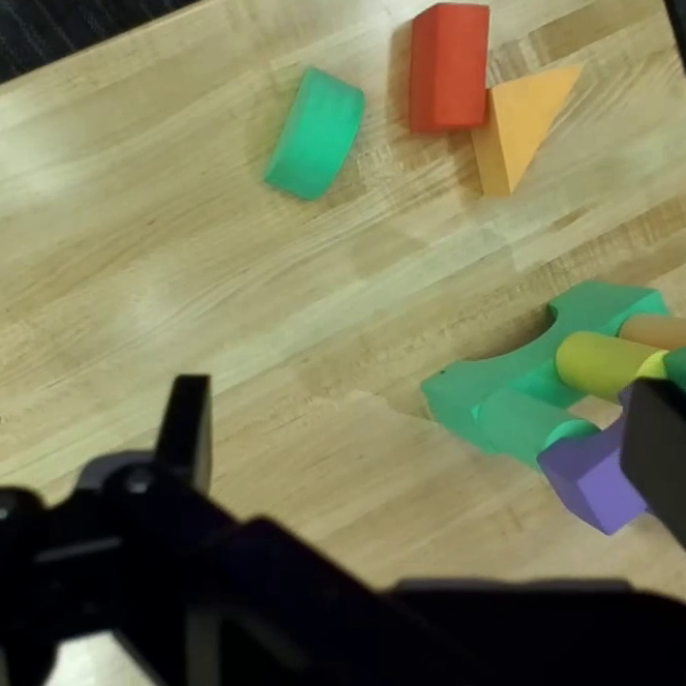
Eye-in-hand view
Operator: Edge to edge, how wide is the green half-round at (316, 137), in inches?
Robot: 1.7 inches
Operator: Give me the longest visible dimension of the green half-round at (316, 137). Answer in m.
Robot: 0.077 metres
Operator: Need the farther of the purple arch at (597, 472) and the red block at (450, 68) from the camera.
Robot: the red block
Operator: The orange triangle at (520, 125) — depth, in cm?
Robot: 49.8 centimetres
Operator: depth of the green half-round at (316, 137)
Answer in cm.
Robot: 46.5 centimetres
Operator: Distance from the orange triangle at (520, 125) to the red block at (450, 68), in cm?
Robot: 6.2 centimetres
